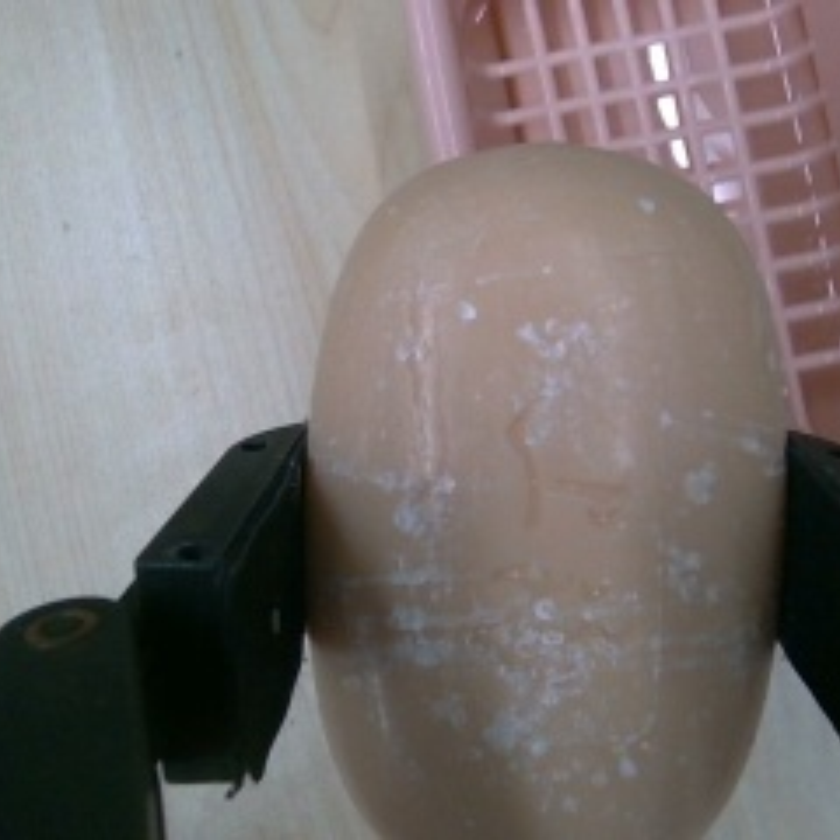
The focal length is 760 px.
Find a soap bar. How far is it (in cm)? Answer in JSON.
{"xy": [547, 428], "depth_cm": 7.3}
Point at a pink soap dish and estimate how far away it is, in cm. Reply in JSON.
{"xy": [747, 92], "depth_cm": 15.0}
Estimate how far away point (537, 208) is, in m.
0.077
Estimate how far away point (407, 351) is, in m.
0.075
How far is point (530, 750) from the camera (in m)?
0.073
